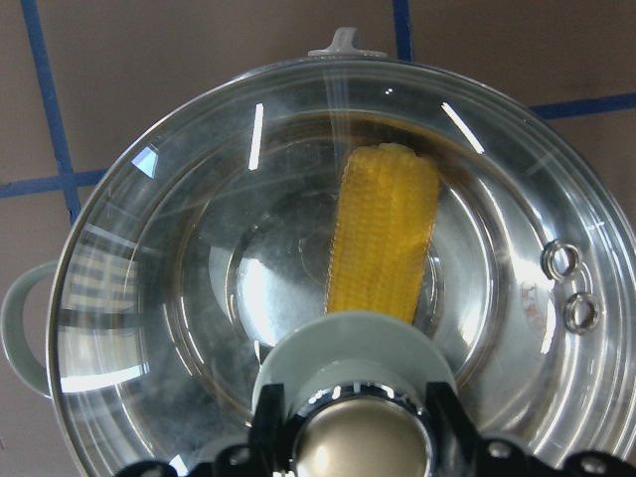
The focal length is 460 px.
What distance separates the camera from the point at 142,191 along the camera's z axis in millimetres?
185

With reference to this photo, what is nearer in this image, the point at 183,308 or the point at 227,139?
the point at 227,139

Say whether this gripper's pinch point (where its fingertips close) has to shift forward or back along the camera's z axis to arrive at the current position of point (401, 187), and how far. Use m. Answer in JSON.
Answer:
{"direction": "forward", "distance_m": 0.061}

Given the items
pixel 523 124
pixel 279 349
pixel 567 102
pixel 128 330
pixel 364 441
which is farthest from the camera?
pixel 567 102

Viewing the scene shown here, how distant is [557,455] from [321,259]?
0.515ft

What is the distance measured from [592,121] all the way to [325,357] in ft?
0.865

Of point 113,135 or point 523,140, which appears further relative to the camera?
point 113,135

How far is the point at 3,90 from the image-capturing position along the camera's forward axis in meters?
0.306

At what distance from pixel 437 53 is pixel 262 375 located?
0.241 m

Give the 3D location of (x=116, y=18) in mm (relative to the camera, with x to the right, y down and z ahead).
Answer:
(-134, -141, 297)

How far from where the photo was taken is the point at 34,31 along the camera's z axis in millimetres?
299

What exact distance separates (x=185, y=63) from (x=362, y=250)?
17.9 cm

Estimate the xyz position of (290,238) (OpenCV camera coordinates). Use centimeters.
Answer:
(-2.0, 0.2, 27.9)

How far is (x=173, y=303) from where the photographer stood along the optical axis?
0.243 m

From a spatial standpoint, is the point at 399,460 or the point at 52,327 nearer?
the point at 399,460

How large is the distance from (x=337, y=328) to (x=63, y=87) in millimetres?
269

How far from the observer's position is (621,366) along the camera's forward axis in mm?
197

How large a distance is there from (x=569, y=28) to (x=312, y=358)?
0.279 metres

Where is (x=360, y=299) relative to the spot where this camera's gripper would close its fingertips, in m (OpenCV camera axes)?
(0.007, -0.028, 0.071)

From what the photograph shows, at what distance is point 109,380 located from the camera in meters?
0.207

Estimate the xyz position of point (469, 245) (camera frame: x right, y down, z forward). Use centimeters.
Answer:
(8.3, 0.6, 26.1)

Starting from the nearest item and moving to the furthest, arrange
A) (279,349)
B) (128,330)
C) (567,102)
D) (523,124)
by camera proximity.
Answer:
(279,349)
(523,124)
(128,330)
(567,102)

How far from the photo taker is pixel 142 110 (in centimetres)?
30.7

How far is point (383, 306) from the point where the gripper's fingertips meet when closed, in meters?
0.077

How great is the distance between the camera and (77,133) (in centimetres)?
31.1

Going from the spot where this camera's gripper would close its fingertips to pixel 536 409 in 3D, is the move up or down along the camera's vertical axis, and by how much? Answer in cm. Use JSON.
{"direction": "down", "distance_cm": 2.5}

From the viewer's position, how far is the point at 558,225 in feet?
0.620
